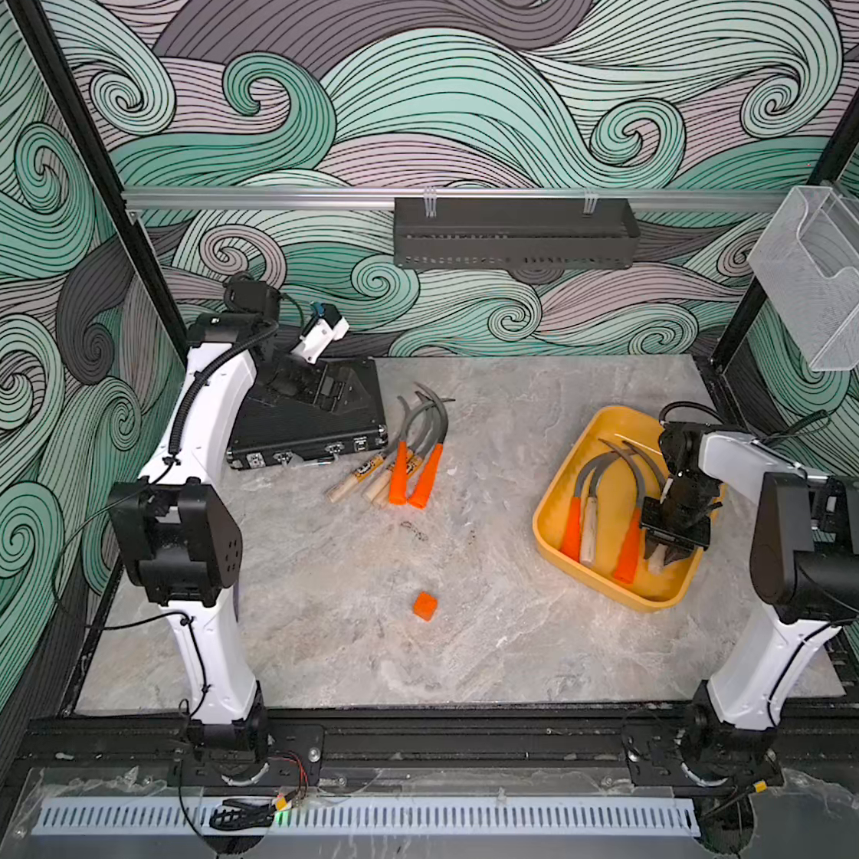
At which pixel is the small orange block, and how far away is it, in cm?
(423, 607), 86.0 cm
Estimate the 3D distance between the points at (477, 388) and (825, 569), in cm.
74.9
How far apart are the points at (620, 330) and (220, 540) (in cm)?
97.9
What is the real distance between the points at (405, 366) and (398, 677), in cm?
63.8
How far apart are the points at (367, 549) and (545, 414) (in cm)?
45.0
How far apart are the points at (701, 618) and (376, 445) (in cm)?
61.6
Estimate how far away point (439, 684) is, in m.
0.810
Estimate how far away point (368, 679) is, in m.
0.818
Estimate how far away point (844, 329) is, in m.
0.783
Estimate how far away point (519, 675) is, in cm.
82.2
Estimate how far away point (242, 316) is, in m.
0.649
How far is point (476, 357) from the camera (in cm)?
126.4
